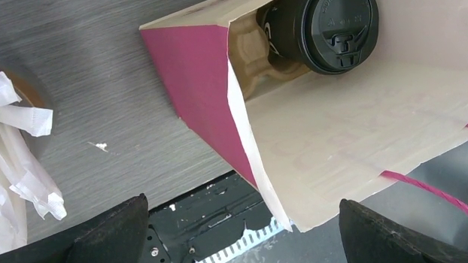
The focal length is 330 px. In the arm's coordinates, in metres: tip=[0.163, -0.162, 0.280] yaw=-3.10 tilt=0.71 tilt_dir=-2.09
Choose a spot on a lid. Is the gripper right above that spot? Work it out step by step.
Lid: at (342, 12)
Where the gripper would land: (151, 119)
Offset right in the picture ≈ 0.162 m
Offset up in the picture ≈ 0.108 m
Picture right, in the arm's axes = (cos(yaw), sin(yaw)) = (cos(-3.10), sin(-3.10)) = (-0.999, -0.042)
Picture up, in the arm's axes = (-sin(yaw), cos(yaw)) = (0.042, -0.999)
Move = offset right × picture right + offset up × picture up = 0.162 × (-0.999, -0.042) + 0.108 × (0.042, -0.999) = (-0.157, -0.115) m
Target = tip + move = (0.163, -0.162) + (-0.157, -0.115) = (0.006, -0.277) m
Distance to move = √((-0.157)² + (-0.115)²) = 0.195 m
Lined up (within 0.02 m)? 0.195 ≥ 0.02, so no
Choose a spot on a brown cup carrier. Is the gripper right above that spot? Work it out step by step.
Brown cup carrier: at (256, 64)
Where the gripper would land: (151, 119)
Offset right in the picture ≈ 0.120 m
Offset up in the picture ≈ 0.063 m
Picture right, in the arm's axes = (cos(yaw), sin(yaw)) = (cos(-3.10), sin(-3.10)) = (-0.999, -0.042)
Picture up, in the arm's axes = (-sin(yaw), cos(yaw)) = (0.042, -0.999)
Move = offset right × picture right + offset up × picture up = 0.120 × (-0.999, -0.042) + 0.063 × (0.042, -0.999) = (-0.117, -0.068) m
Target = tip + move = (0.163, -0.162) + (-0.117, -0.068) = (0.046, -0.230) m
Distance to move = √((-0.117)² + (-0.068)²) = 0.135 m
Lined up (within 0.02 m)? 0.135 ≥ 0.02, so no
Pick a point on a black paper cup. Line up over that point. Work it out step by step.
Black paper cup: at (320, 22)
Where the gripper would land: (151, 119)
Offset right in the picture ≈ 0.136 m
Offset up in the picture ≈ 0.098 m
Picture right, in the arm's axes = (cos(yaw), sin(yaw)) = (cos(-3.10), sin(-3.10)) = (-0.999, -0.042)
Picture up, in the arm's axes = (-sin(yaw), cos(yaw)) = (0.042, -0.999)
Move = offset right × picture right + offset up × picture up = 0.136 × (-0.999, -0.042) + 0.098 × (0.042, -0.999) = (-0.132, -0.104) m
Target = tip + move = (0.163, -0.162) + (-0.132, -0.104) = (0.031, -0.266) m
Distance to move = √((-0.132)² + (-0.104)²) = 0.168 m
Lined up before moving (within 0.02 m)? 0.168 ≥ 0.02, so no
